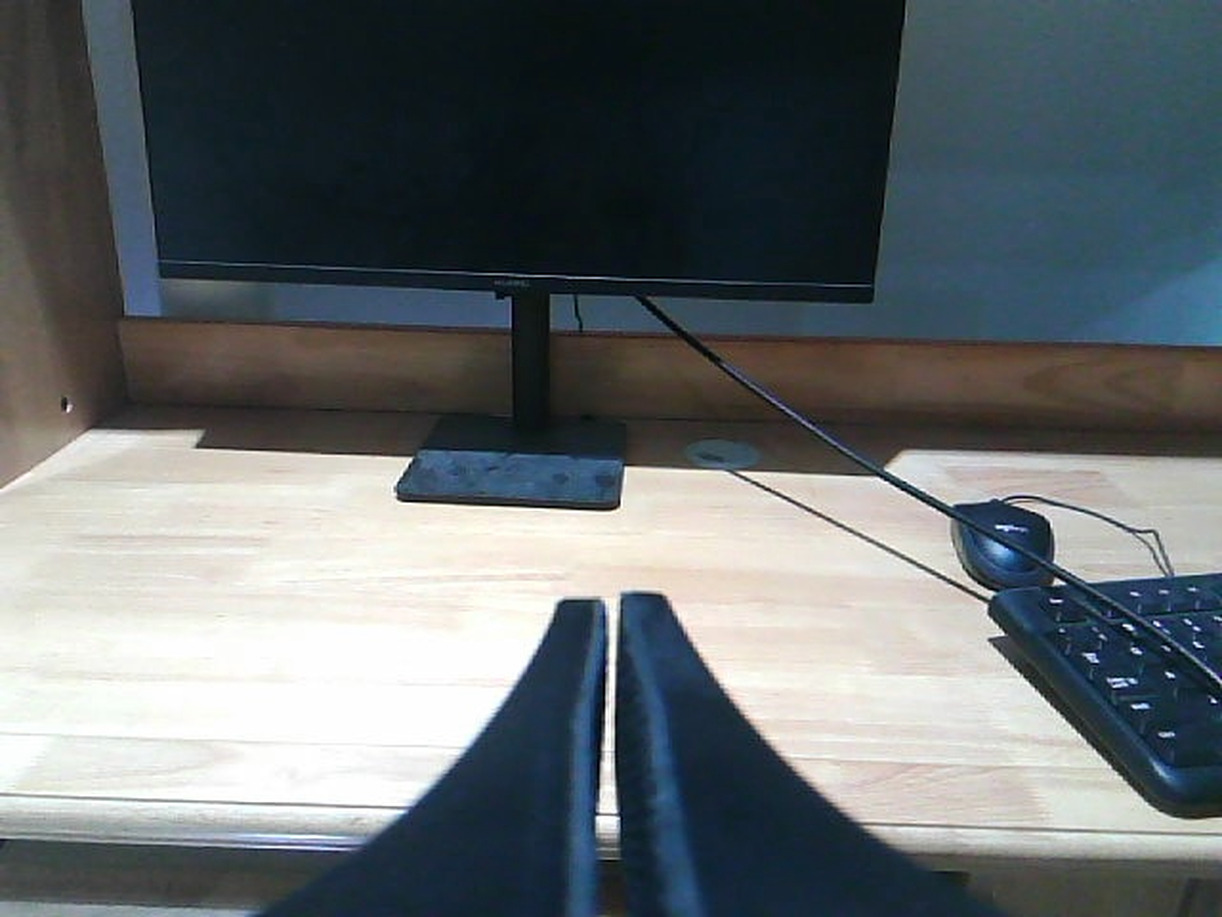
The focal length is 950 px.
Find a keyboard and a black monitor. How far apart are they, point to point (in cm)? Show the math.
Keyboard: pixel (1137, 669), depth ≈ 49.0 cm
Black monitor: pixel (518, 144), depth ≈ 67.5 cm
Difference across the image ≈ 46.7 cm
Depth difference = 67.5 − 49.0 = 18.5 cm
Distance = √(difference across the image² + depth difference²) = √(46.7² + 18.5²) = 50.2 cm
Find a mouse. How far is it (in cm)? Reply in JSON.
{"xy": [1003, 541], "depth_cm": 57.6}
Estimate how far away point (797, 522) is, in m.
0.709
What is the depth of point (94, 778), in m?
0.434
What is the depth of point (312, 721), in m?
0.476
